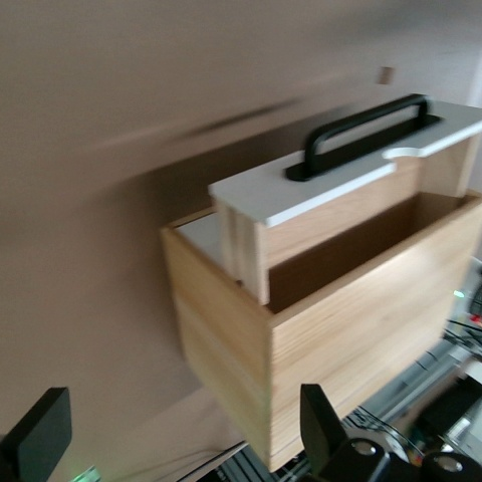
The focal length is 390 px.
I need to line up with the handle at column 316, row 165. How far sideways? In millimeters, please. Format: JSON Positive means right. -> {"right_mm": 98}
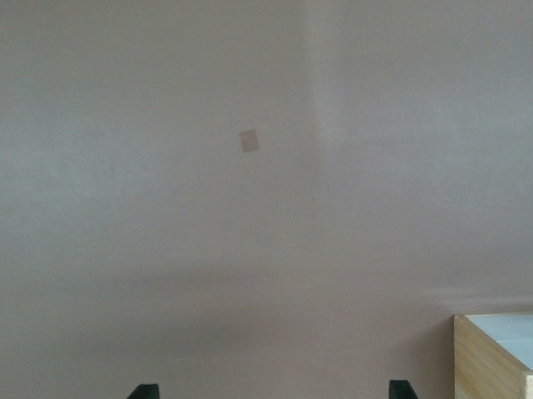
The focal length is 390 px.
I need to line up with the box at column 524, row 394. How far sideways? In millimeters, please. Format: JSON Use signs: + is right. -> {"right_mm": 229}
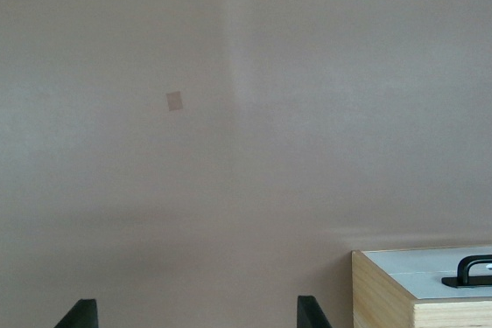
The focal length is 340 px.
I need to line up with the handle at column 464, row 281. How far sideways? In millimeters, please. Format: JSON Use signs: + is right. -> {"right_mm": 310}
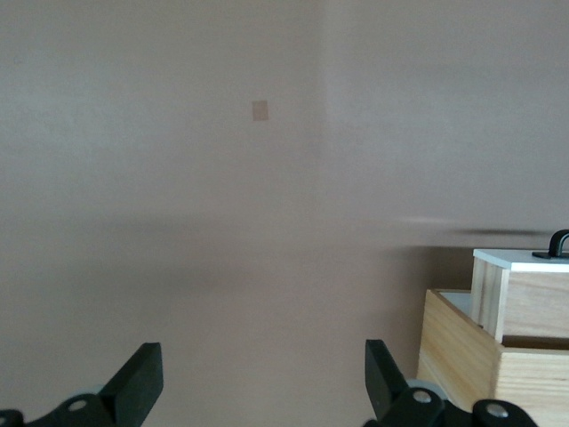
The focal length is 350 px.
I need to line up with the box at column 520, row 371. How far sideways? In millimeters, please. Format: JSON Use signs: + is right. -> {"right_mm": 263}
